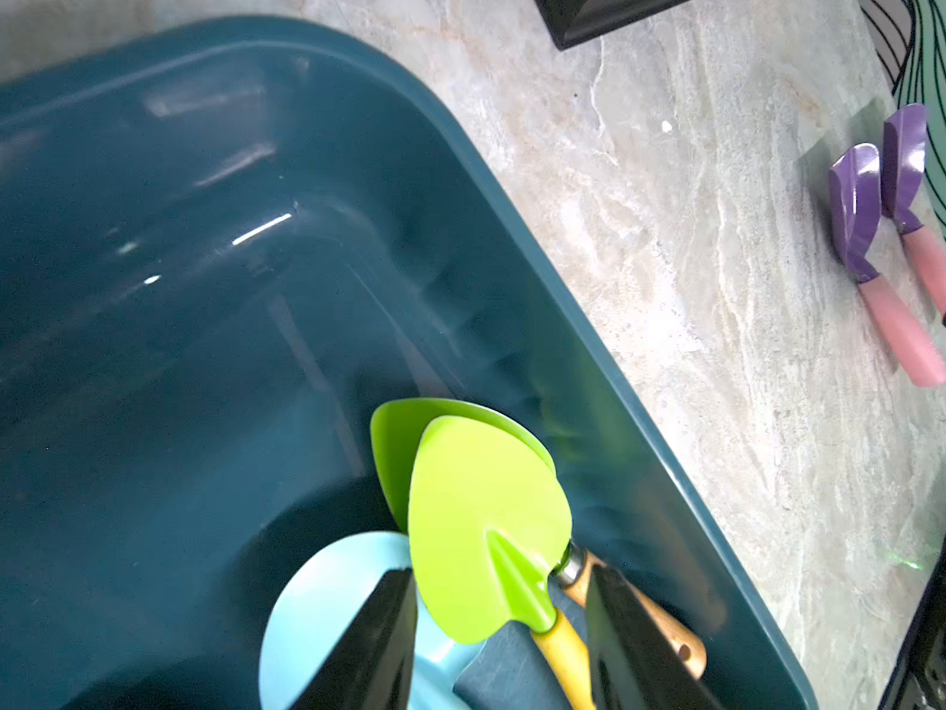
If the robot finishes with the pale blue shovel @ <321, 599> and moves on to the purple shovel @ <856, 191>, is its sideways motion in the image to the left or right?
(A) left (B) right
(B) right
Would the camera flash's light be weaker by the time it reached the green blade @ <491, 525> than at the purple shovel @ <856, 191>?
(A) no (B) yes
(A) no
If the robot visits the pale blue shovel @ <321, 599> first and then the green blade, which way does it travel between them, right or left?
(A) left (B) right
(B) right
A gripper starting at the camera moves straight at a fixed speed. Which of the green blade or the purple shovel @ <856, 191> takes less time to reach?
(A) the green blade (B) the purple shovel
(A) the green blade
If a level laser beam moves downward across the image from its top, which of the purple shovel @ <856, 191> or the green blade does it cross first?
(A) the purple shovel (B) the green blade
(A) the purple shovel
